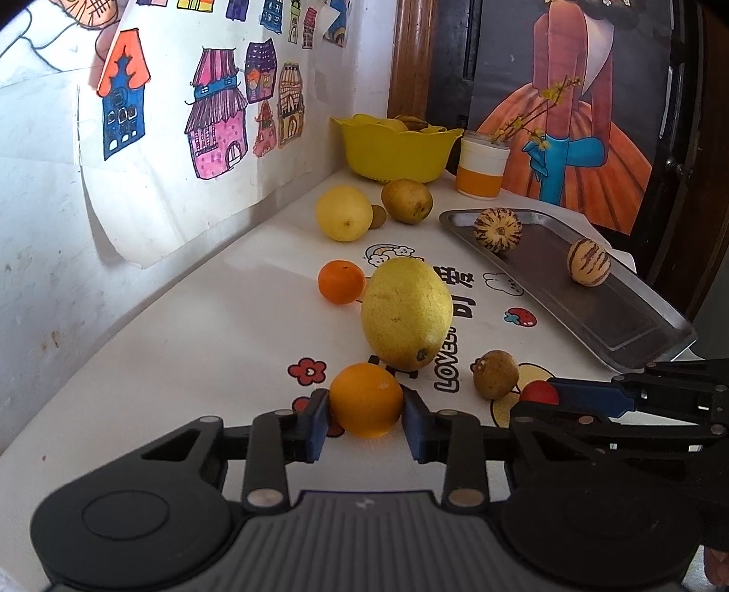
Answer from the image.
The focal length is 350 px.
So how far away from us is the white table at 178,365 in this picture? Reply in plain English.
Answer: Approximately 161 mm.
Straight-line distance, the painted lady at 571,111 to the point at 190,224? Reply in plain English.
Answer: Roughly 909 mm in a straight line.
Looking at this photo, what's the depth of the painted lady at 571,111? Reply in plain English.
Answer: Depth: 672 mm.
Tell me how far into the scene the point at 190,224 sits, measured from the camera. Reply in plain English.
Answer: About 218 mm from the camera.
